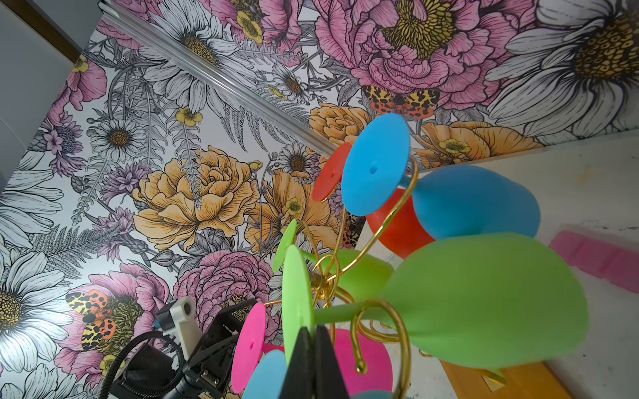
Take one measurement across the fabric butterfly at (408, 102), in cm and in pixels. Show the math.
True size ≈ 13.7 cm
Edges: (370, 100), (435, 105)
Apparent size = sqrt((435 - 370)^2 + (105 - 100)^2) = 65 px
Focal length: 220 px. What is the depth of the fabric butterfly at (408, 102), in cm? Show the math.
Distance from the camera = focal length * true size / apparent size = 220 * 13.7 / 65 = 46.4 cm
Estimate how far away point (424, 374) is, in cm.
41.4
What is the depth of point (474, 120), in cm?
43.4
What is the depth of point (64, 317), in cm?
60.3
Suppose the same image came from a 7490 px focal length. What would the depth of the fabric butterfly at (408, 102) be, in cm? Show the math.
Distance from the camera = focal length * true size / apparent size = 7490 * 13.7 / 65 = 1578.7 cm
